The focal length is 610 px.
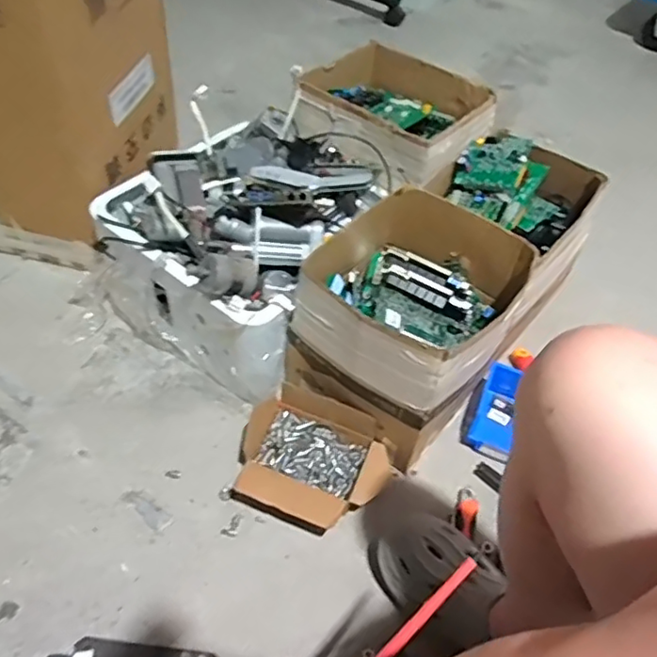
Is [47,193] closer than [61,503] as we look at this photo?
No

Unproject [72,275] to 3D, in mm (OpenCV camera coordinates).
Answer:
(-484, -101, 1147)

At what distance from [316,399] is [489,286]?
1.073 feet

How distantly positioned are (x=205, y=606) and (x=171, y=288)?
459 mm

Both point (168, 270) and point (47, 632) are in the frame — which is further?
point (168, 270)

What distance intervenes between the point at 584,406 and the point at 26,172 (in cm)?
97.5

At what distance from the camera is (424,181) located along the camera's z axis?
40.99 inches

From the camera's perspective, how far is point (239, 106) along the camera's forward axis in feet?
5.139

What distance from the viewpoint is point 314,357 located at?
2.929 ft

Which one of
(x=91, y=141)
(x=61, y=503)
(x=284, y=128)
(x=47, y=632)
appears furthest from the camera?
(x=284, y=128)

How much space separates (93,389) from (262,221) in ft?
1.325

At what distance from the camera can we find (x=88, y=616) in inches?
30.35

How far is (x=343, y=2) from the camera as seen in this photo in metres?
2.017

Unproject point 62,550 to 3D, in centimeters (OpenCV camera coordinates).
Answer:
(-36.4, 30.4, 82.9)

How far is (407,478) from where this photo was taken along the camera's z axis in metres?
0.924

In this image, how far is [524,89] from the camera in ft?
5.879

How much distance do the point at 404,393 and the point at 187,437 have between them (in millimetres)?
365

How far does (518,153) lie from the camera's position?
3.329 ft

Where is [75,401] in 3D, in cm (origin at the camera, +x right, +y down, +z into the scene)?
(-41.1, 11.9, 98.4)

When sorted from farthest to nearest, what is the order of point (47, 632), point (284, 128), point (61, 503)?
point (284, 128) → point (61, 503) → point (47, 632)

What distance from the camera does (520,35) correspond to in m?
1.927

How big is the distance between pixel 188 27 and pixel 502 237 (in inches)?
52.18

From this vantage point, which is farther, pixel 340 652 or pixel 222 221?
pixel 222 221
